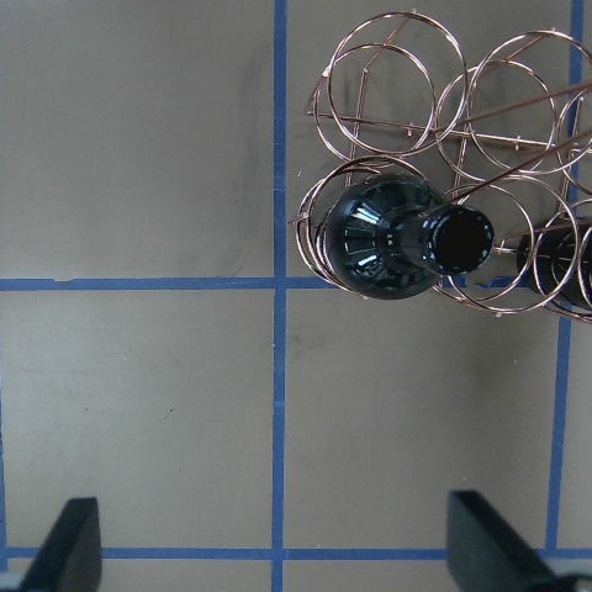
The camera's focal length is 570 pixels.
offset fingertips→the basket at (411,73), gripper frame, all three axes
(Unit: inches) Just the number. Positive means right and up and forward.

[5.4, 8.0, 13.0]

